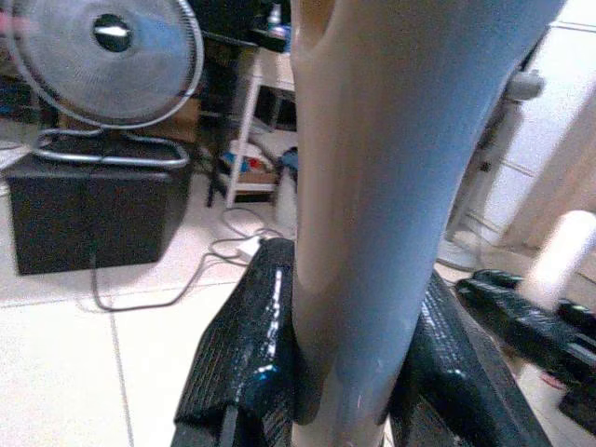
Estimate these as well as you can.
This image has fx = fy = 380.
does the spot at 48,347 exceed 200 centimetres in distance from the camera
Nope
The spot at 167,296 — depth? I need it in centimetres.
Roughly 100.4 centimetres.
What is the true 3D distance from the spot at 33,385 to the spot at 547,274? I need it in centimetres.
~89.1 centimetres
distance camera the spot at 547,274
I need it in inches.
7.5 inches.
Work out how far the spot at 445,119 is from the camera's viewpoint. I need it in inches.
Close to 1.9 inches.
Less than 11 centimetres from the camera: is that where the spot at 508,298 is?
Nope
